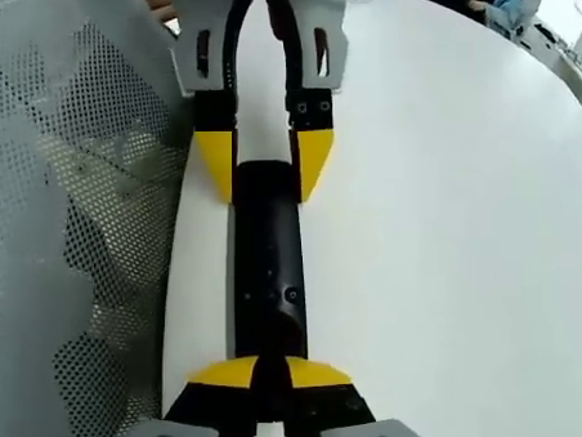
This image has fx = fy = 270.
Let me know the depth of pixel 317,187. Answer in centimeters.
18.3 centimeters
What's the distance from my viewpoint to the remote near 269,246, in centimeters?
14.6 centimeters
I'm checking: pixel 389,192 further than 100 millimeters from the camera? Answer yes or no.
yes
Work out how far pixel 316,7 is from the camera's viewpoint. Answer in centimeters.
11.0 centimeters
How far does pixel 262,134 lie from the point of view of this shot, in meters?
0.199 meters
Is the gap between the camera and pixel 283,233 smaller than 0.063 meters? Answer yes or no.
no
